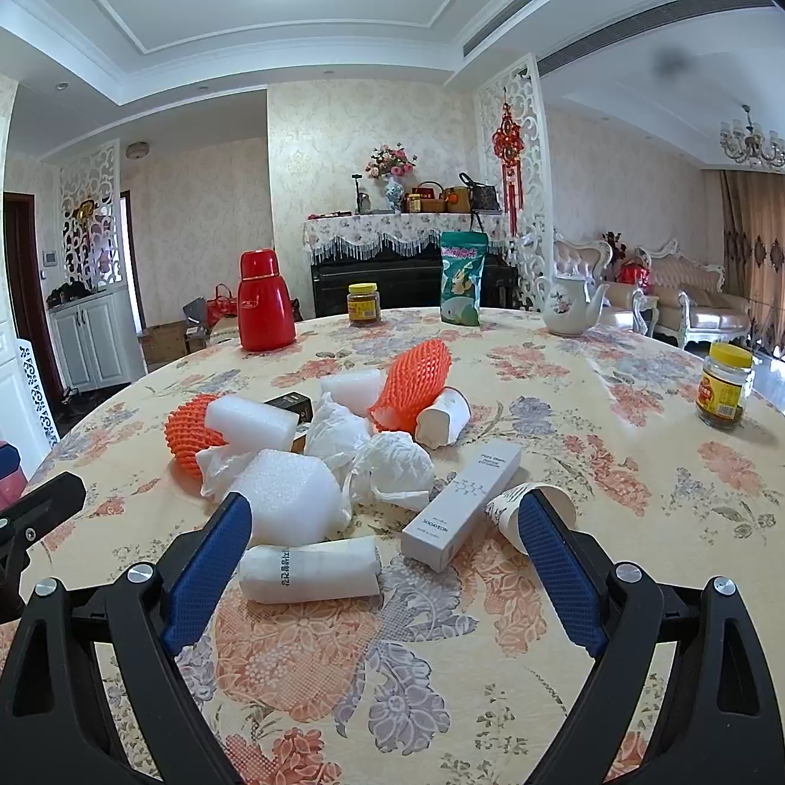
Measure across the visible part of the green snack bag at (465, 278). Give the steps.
True size ≈ 10.3 cm
Opposite edges: (441, 278), (481, 279)
Apparent size = √((481 - 441)² + (279 - 278)²) = 40 px
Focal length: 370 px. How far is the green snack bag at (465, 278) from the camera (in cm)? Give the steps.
Depth = focal length · true size / apparent size = 370 · 10.3 / 40 = 95.3 cm
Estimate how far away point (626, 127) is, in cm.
271.3
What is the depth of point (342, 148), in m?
2.495
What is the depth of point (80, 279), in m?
2.522
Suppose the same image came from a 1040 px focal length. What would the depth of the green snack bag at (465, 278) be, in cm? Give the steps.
Depth = focal length · true size / apparent size = 1040 · 10.3 / 40 = 267.8 cm
